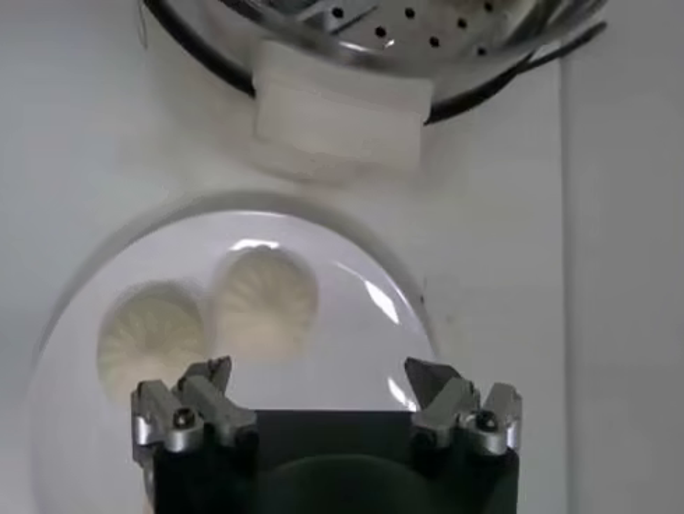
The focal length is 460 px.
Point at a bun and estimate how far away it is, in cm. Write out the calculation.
Pixel: (267, 299)
Edges: (257, 362), (270, 245)
Apparent size = √((270 − 257)² + (362 − 245)²) = 118 px
Real size ≈ 9.5 cm
Depth = focal length × real size / apparent size = 460 × 9.5 / 118 = 37.0 cm
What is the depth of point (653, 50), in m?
0.501
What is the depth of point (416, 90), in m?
0.216
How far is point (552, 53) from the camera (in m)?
0.476
